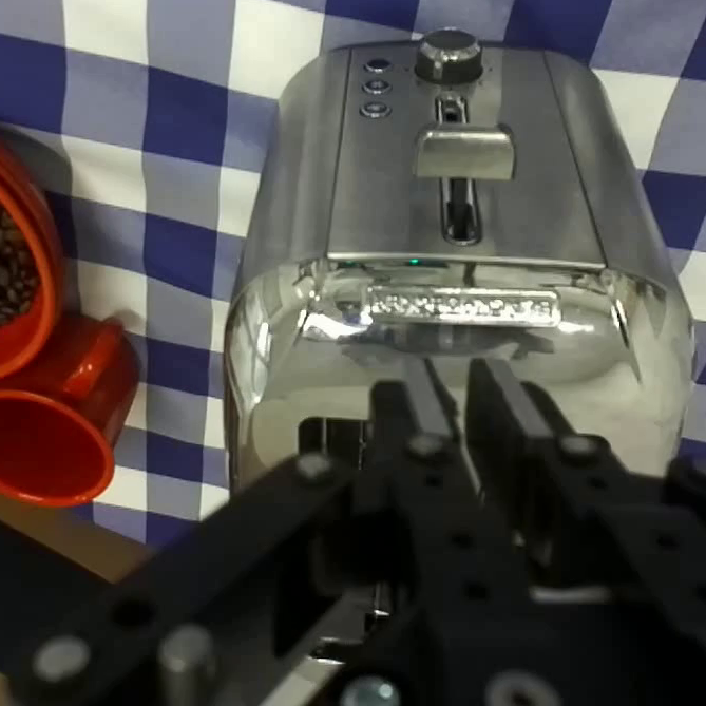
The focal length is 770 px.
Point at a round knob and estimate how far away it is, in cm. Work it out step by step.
Position in the image: (451, 50)
Edges: (417, 56), (481, 56)
Apparent span = 481 − 417 = 64 px
Actual span ≈ 2.5 cm
Distance = focal length × actual span / apparent span = 770 × 2.5 / 64 = 30.1 cm
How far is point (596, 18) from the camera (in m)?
0.334
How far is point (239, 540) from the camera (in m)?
0.103
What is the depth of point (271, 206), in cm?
27.5
